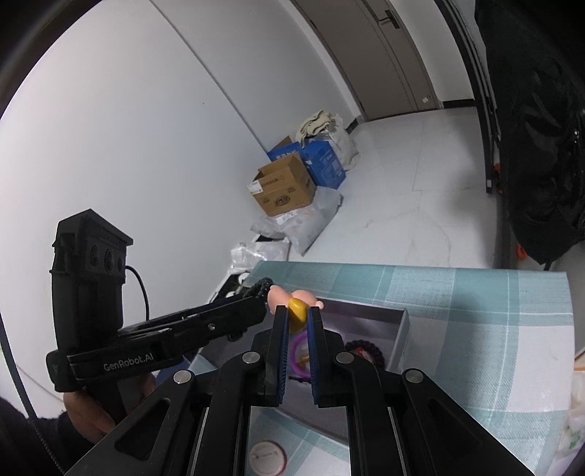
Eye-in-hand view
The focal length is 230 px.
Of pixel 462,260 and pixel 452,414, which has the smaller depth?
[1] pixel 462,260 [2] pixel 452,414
[2] pixel 452,414
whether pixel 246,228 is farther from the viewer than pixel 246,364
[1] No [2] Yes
[2] Yes
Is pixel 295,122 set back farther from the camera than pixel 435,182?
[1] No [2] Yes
[2] Yes
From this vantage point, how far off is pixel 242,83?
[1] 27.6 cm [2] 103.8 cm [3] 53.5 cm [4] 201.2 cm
[2] 103.8 cm
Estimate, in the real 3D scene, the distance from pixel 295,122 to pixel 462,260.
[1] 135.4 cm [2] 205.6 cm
[1] 135.4 cm
